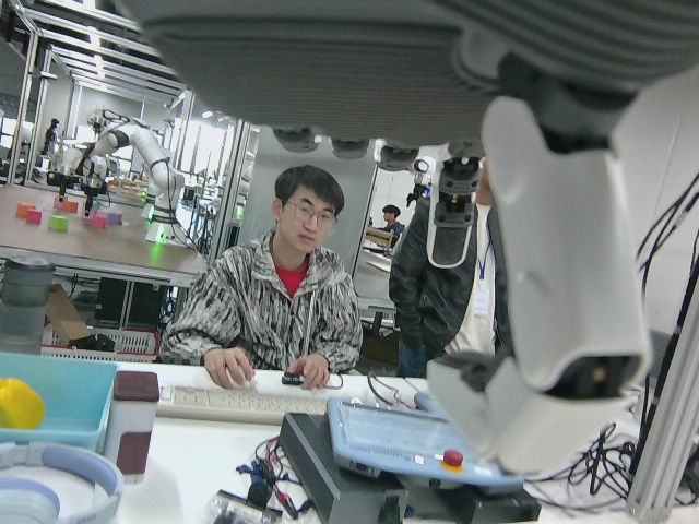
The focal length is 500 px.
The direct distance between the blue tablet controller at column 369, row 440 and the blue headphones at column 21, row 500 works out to 456 mm.
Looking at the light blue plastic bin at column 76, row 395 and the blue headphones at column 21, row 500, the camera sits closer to the blue headphones.
